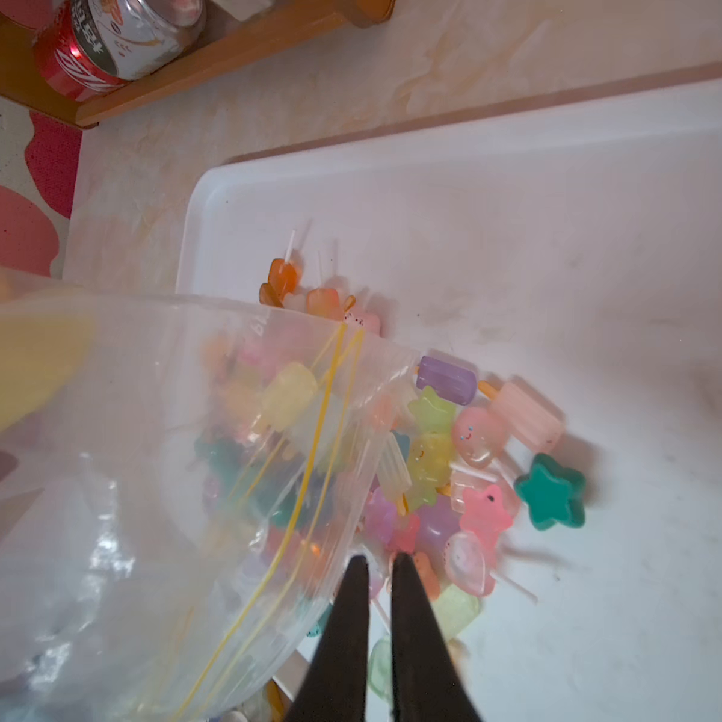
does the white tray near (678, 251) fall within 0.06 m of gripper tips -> No
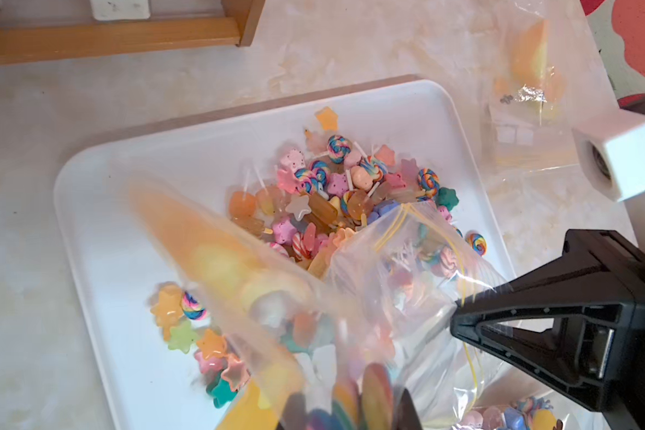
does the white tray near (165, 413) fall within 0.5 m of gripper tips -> Yes
